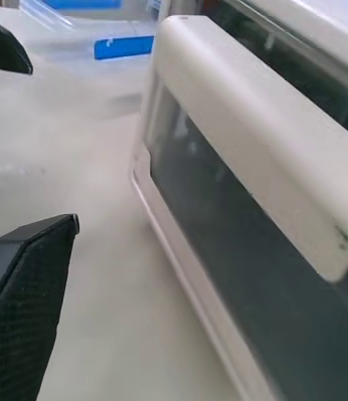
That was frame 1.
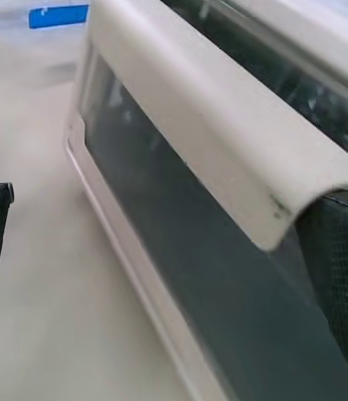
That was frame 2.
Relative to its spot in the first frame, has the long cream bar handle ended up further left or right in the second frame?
left
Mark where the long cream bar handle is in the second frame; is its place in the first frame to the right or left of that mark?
right
